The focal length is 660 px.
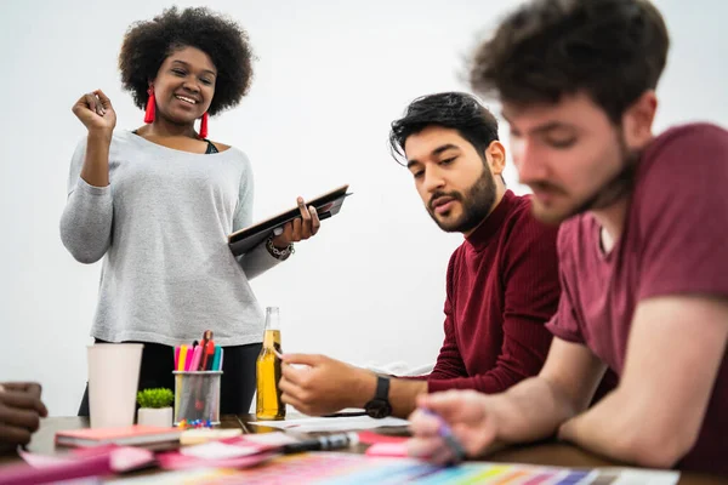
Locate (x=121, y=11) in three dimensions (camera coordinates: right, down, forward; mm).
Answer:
(-1069, -1020, 2908)

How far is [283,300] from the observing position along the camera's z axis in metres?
2.89

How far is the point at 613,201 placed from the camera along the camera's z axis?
32.1 inches

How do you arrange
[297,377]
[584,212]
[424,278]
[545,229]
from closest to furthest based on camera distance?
[584,212] < [297,377] < [545,229] < [424,278]

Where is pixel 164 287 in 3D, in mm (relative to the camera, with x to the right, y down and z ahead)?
(-503, 115, 1659)

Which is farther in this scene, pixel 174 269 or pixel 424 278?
pixel 424 278

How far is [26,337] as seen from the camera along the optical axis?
8.58ft

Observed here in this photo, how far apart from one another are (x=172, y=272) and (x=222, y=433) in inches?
32.0

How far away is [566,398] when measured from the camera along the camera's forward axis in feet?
3.03

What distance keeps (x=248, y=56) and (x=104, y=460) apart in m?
1.85

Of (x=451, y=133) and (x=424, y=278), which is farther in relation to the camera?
(x=424, y=278)

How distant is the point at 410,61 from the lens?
318 centimetres

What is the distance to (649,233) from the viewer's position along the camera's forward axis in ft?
2.46

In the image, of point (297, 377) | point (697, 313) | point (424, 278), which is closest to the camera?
point (697, 313)

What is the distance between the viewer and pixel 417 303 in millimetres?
2977

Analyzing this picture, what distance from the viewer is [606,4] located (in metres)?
0.76

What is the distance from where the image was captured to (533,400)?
0.87 meters

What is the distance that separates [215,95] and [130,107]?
77 centimetres

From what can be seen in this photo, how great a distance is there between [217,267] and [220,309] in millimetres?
115

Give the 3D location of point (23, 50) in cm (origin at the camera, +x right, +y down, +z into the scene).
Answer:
(-144, -81, 278)

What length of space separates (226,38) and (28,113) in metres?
1.18

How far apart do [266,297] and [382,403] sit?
1.85 meters
